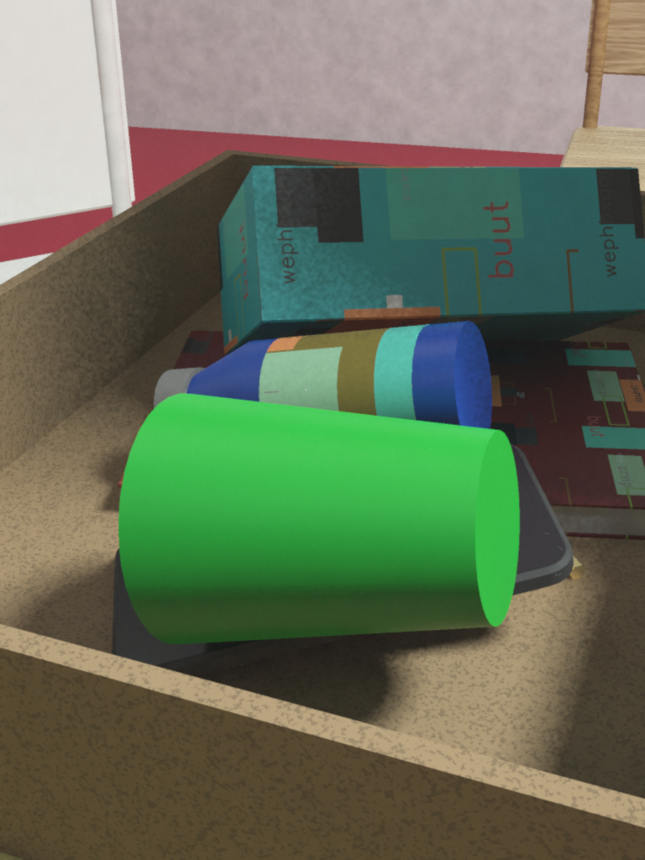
The box near (431, 250) is how far from the camera (centimetres)? A rough figure will do. Answer: 45
How far back from the lens is the cup near (313, 522) (centimetres)? A rough figure will do. Answer: 29
Where along the depth axis is the spot at (481, 158), counting from the camera (centimetres)? A rough figure will do. Answer: 361
distance camera the spot at (241, 506)
Give it in centimetres. A rough figure will do. Answer: 30
